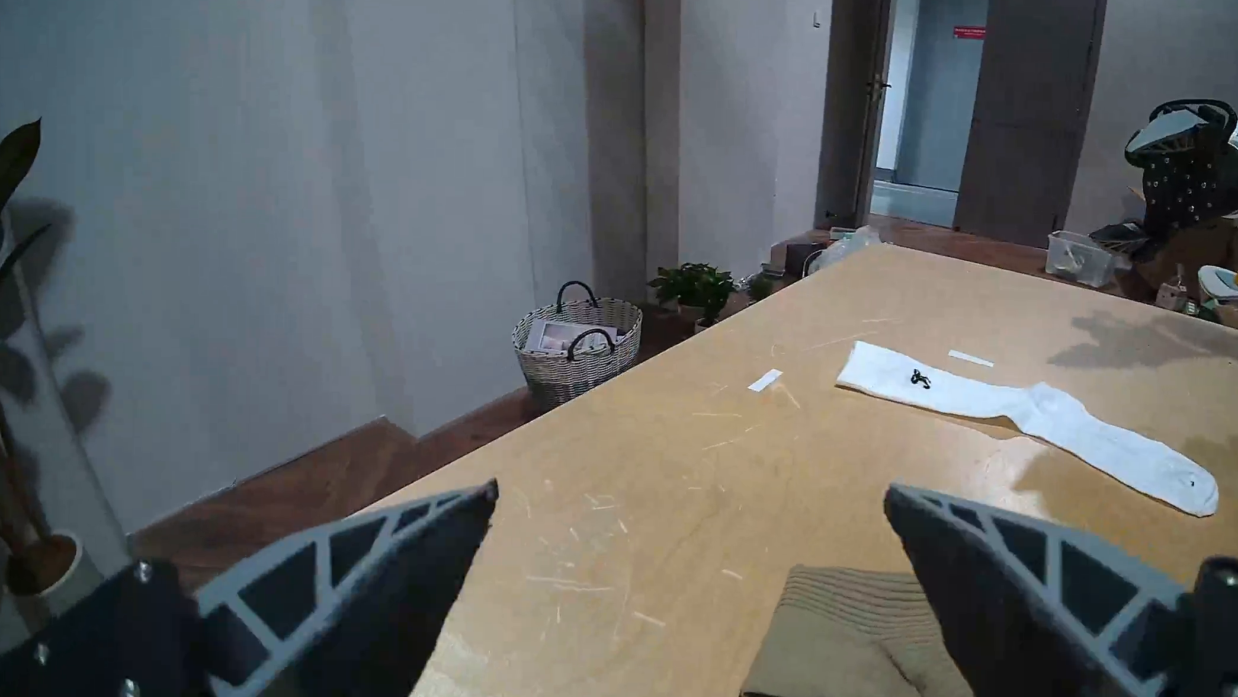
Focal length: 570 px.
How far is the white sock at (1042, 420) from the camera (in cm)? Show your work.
Actual size ≈ 29.7 cm
Opposite edges: (852, 351), (1216, 484)
Apparent size = √((1216 − 852)² + (484 − 351)²) = 388 px
Depth = focal length × actual size ÷ apparent size = 570 × 29.7 ÷ 388 = 43.6 cm
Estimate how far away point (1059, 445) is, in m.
0.422
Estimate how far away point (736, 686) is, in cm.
24.6
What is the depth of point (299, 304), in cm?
147.8
